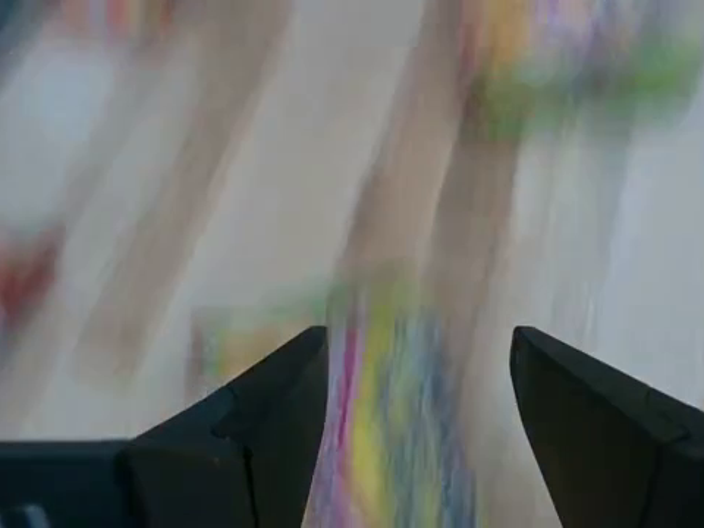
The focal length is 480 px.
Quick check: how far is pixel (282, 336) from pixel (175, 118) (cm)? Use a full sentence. As the crow flies, pixel (282, 336) to pixel (175, 118) is 17.1 cm.
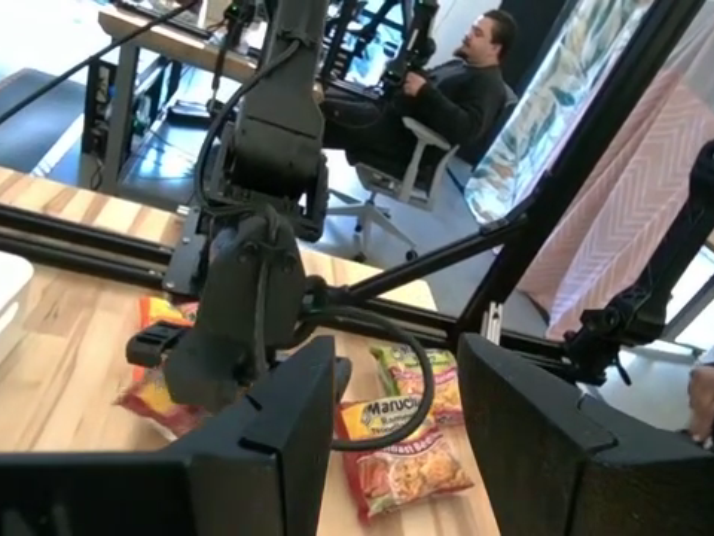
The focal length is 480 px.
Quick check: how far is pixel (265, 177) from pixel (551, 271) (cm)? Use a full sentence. As the crow flies, pixel (265, 177) to pixel (551, 271) is 294.7 cm.
